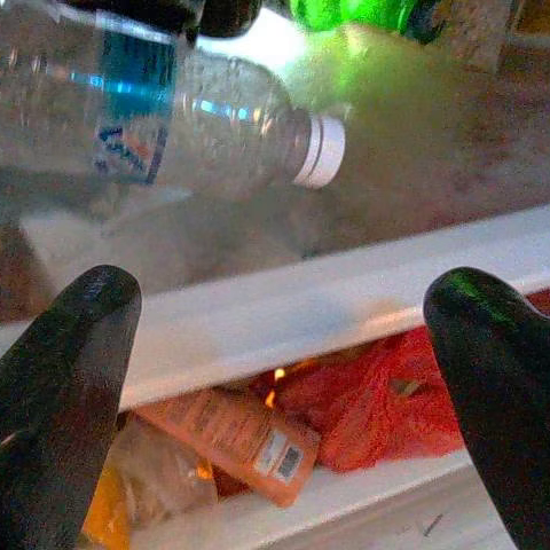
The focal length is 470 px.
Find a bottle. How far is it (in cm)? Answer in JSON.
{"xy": [54, 86], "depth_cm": 14.8}
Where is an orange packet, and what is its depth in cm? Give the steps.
Location: (267, 452)
Endpoints: (210, 461), (250, 397)
Apparent size = sqrt((250 - 210)^2 + (461 - 397)^2) = 75 px
Actual size: about 4.8 cm
Depth = focal length * actual size / apparent size = 470 * 4.8 / 75 = 30.1 cm
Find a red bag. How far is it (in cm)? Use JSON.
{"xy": [379, 406], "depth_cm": 31.2}
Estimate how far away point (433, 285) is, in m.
0.102
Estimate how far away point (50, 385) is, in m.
0.063
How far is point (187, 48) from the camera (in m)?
0.166
